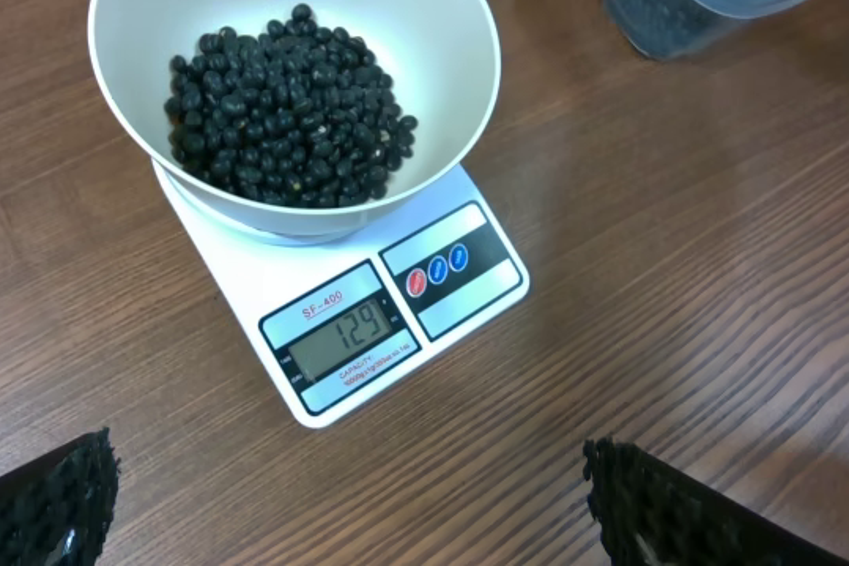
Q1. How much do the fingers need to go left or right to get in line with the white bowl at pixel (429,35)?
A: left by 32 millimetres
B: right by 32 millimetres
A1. B

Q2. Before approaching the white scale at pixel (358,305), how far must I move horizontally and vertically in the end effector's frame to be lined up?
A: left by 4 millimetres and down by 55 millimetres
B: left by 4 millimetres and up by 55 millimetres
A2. A

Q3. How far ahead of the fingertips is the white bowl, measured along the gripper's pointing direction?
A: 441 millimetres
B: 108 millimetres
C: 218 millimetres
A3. C

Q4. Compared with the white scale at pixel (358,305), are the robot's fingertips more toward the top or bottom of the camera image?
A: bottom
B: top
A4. A

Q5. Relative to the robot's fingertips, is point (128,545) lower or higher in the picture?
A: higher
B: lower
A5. B

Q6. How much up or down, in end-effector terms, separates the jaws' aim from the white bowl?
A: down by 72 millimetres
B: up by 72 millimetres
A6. B

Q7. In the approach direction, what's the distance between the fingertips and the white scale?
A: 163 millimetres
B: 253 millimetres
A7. A

